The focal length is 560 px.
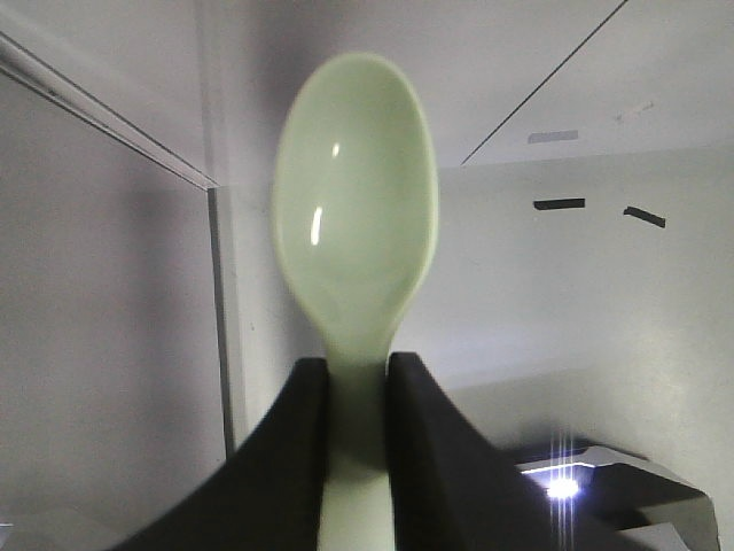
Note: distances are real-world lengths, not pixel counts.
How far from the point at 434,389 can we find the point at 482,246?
1075mm

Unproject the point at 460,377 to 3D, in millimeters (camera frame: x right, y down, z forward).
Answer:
(214, 252, 1138)

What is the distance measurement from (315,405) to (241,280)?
1.01 meters

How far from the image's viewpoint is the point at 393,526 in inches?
4.55

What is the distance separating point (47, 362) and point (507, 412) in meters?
0.91

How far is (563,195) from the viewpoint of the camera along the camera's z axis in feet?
3.83

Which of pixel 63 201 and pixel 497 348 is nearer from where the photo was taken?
pixel 63 201

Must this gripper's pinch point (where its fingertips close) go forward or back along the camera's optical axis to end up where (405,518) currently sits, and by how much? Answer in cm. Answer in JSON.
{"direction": "back", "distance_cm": 2.6}

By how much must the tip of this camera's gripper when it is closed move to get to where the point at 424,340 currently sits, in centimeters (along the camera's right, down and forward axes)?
(14.2, 14.9, 101.3)

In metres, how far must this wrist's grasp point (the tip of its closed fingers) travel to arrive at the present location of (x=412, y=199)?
0.04

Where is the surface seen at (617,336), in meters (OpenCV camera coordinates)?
(0.544, 0.177, 1.179)

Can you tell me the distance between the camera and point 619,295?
46.42 inches

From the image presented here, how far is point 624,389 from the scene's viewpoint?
1177 mm

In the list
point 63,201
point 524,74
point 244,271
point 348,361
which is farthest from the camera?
point 244,271

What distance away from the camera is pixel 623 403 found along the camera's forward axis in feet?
3.84

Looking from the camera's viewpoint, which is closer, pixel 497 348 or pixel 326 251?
pixel 326 251

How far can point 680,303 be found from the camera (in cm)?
119.1

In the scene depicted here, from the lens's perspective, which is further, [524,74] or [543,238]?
[543,238]

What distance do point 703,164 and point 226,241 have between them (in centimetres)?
99.6

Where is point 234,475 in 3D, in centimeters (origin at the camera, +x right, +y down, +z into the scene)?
(-1.6, 2.9, 7.5)

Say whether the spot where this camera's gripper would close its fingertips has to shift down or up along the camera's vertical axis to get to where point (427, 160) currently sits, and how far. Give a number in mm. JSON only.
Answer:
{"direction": "up", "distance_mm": 50}

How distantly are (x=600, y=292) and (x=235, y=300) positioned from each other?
738mm

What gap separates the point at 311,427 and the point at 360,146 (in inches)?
2.59

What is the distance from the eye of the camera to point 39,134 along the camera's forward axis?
44.4 cm

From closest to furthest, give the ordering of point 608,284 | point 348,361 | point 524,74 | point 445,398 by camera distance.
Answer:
point 445,398 → point 348,361 → point 524,74 → point 608,284

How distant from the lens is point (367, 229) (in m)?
0.12

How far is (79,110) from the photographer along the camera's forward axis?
1.571 ft
